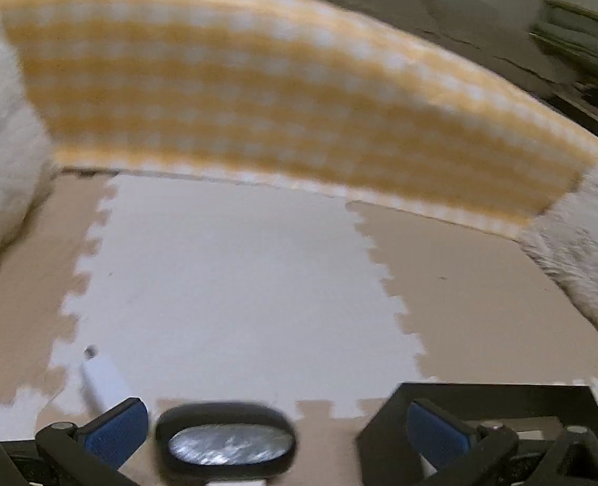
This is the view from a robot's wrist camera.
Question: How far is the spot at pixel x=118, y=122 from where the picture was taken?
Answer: roughly 38.9 cm

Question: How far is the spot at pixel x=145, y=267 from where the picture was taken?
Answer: roughly 31.1 cm

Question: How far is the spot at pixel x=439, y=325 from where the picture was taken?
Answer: roughly 35.7 cm

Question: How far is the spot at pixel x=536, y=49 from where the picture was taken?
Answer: roughly 170.0 cm

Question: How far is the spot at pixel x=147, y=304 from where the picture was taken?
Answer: roughly 28.1 cm

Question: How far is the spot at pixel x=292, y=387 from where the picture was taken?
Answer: roughly 25.9 cm

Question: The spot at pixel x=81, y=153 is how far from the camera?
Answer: roughly 40.5 cm

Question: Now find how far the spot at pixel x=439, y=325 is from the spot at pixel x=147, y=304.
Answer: roughly 26.5 cm

